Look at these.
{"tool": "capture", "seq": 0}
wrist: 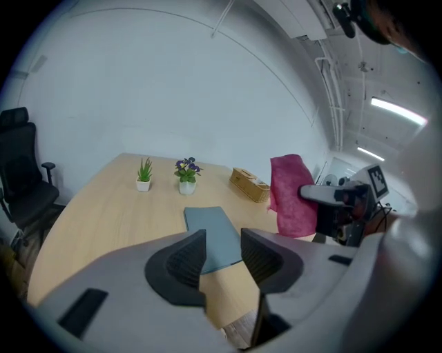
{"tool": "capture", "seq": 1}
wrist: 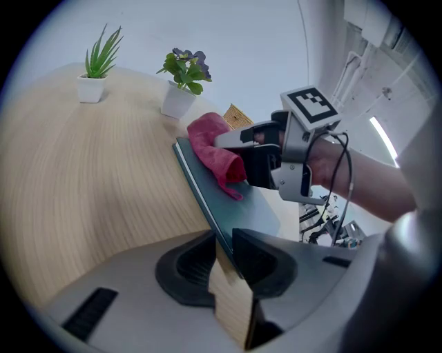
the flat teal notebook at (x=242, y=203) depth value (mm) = 165
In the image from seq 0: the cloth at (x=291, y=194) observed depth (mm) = 162
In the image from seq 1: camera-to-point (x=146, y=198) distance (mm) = 90
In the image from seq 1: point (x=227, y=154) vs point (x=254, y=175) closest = point (x=227, y=154)
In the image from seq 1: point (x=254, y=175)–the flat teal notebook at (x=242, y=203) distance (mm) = 52
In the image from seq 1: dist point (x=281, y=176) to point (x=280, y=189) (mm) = 15
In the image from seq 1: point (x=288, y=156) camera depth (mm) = 105
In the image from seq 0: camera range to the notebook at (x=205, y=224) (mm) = 311
